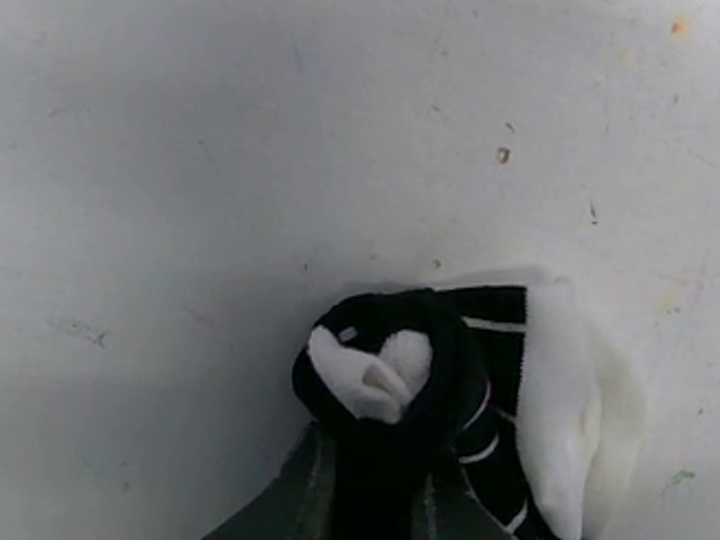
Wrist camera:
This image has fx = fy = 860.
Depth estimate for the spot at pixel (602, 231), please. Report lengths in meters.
0.171 m

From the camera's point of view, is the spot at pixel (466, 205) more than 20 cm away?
No

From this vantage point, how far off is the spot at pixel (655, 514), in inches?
8.1 in

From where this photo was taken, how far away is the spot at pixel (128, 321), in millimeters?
138 mm

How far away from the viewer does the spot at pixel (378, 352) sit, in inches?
5.5 in

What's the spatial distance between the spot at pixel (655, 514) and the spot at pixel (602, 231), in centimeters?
8.1 cm

